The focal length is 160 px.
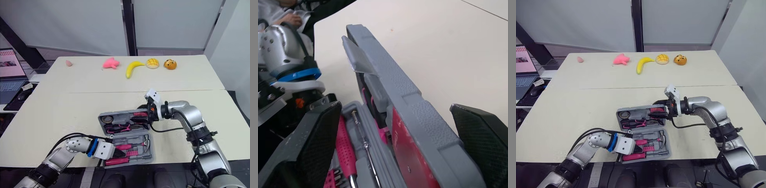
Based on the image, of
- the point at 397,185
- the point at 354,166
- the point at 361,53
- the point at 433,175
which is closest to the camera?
the point at 433,175

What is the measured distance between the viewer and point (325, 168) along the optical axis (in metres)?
0.07

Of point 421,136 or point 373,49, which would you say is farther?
point 373,49

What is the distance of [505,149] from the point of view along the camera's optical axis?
0.189 feet

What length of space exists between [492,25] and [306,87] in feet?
1.04

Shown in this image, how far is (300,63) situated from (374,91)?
0.501 feet

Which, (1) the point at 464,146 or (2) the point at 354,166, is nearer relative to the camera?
(1) the point at 464,146

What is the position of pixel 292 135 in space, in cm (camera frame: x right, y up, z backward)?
(-3.5, -1.6, -6.2)

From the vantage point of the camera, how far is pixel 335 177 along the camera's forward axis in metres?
0.21

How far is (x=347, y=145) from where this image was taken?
0.743 ft

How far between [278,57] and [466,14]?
0.34m

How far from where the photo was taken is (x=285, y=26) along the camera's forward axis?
0.799 feet

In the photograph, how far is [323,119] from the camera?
0.235 ft

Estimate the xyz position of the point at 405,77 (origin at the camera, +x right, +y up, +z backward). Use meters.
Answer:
(0.016, 0.012, -0.118)

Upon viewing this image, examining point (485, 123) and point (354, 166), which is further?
point (354, 166)

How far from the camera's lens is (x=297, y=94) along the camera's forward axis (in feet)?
0.67

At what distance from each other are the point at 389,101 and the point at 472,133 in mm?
52

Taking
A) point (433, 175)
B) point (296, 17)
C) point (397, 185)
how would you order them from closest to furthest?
point (433, 175) < point (397, 185) < point (296, 17)

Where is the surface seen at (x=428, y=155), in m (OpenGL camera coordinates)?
(0.020, -0.027, -0.069)

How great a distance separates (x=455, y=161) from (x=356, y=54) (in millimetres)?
99

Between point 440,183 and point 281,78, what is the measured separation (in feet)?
0.72

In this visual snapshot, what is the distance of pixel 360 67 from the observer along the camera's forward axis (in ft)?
0.40

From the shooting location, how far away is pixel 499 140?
60 mm
